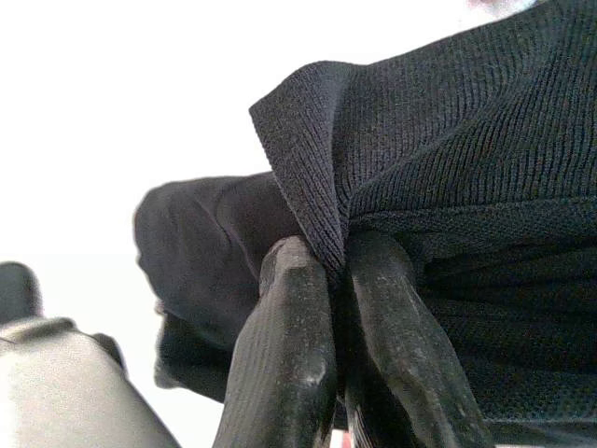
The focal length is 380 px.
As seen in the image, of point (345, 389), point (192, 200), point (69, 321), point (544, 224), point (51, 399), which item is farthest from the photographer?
point (69, 321)

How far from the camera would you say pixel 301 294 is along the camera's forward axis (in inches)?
2.51

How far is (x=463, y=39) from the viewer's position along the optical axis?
0.261 feet

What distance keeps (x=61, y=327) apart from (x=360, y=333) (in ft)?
0.888

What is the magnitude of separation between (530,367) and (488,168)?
4.6 cm

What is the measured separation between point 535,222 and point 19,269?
539 mm

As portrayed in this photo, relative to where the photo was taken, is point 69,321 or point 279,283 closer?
point 279,283

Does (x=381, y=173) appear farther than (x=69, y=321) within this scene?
No

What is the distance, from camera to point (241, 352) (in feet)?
0.197

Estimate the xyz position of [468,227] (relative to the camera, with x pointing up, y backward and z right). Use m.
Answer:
(-0.001, -0.092, 0.040)

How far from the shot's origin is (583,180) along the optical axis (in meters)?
0.083

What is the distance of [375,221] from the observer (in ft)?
0.306

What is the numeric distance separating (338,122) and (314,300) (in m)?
0.041

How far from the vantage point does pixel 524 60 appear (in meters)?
0.075

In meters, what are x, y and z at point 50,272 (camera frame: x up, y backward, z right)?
(-0.071, -0.539, -0.361)

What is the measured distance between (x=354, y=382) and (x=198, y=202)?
100mm

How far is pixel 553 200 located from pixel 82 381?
22.9cm

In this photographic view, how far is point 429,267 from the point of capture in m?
0.103

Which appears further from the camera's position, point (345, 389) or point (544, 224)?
point (544, 224)

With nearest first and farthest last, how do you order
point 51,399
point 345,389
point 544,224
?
1. point 345,389
2. point 544,224
3. point 51,399

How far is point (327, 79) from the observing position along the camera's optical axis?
0.081 meters

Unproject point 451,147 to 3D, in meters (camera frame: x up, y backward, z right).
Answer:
(0.017, -0.085, 0.033)

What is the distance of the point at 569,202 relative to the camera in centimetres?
8.4
